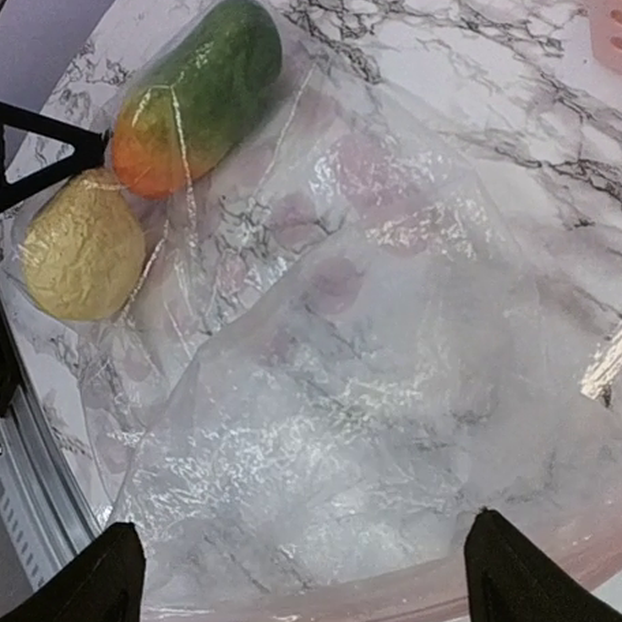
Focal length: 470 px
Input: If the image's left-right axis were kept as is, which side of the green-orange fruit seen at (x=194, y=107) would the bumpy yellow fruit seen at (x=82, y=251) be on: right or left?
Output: Left
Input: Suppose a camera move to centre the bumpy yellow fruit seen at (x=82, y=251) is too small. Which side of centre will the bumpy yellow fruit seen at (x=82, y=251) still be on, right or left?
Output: Left
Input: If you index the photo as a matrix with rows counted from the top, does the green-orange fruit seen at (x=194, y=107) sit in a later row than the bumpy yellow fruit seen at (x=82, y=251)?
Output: No
